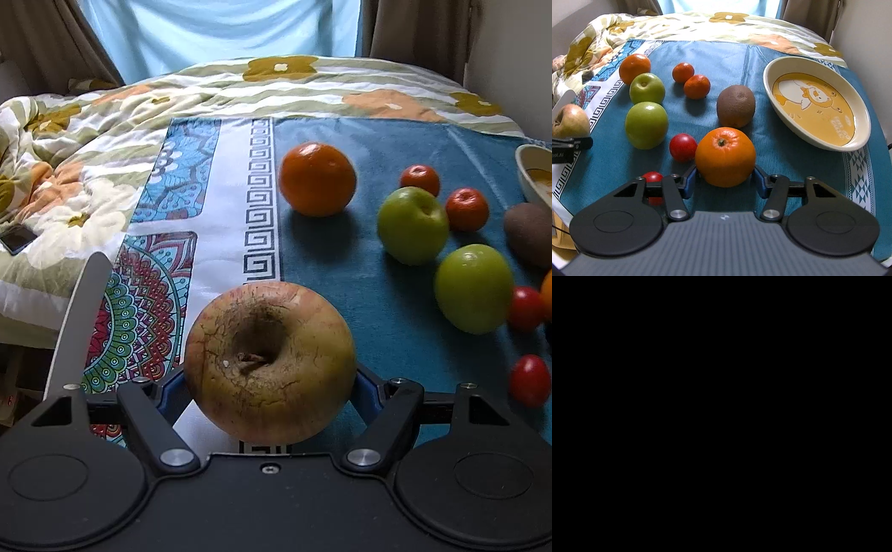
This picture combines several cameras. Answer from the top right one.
Input: For this image, determine the depth of the big orange at <725, 155>. Report lengths in mm. Roughly is fine. Answer in JSON.
Output: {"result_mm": 120}
Input: For this image, determine the depth of the kiwi at <736, 106>. Report lengths in mm. Roughly is fine. Answer in JSON.
Output: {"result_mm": 183}
Input: For this image, determine the depth of the spot at pixel <852, 125>. Report lengths in mm. Roughly is fine. Answer in JSON.
Output: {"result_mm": 206}
Input: For this image, determine the depth of the spot at pixel <837, 101>. Report lengths in mm. Roughly is fine. Answer in JSON.
Output: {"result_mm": 238}
Input: For this image, determine the depth of the spot at pixel <657, 233>. Report lengths in mm. Roughly is fine. Answer in JSON.
Output: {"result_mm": 43}
Input: For this image, determine the depth of the spot at pixel <704, 132>. Report lengths in mm. Roughly is fine. Answer in JSON.
Output: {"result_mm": 202}
Input: Estimate the distance from the camera to the spot at pixel <717, 153>. Report lengths in mm. Roughly is fine. Answer in JSON.
Output: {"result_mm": 122}
Input: Is the spot at pixel <780, 123> more remote from the camera than the spot at pixel <720, 172>? Answer in JSON.
Output: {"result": true}
